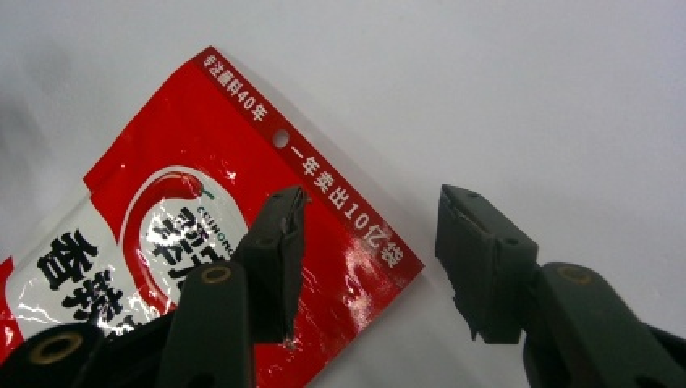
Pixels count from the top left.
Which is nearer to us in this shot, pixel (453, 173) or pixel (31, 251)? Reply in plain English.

When pixel (453, 173) and pixel (31, 251) are compared by distance to the camera, the closer is pixel (453, 173).

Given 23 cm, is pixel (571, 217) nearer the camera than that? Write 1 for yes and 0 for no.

1

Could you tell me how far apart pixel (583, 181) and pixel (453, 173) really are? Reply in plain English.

Taking depth into account, pixel (583, 181) and pixel (453, 173) are 4.4 cm apart.

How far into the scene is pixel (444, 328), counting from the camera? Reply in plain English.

Looking through the camera, pixel (444, 328) is about 12.8 cm away.

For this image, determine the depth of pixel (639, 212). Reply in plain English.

The z-distance from the camera to pixel (639, 212) is 11.8 cm.

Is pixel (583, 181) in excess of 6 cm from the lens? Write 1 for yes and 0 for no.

1

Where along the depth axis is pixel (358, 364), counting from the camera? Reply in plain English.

Pixel (358, 364) is at a depth of 13.4 cm.

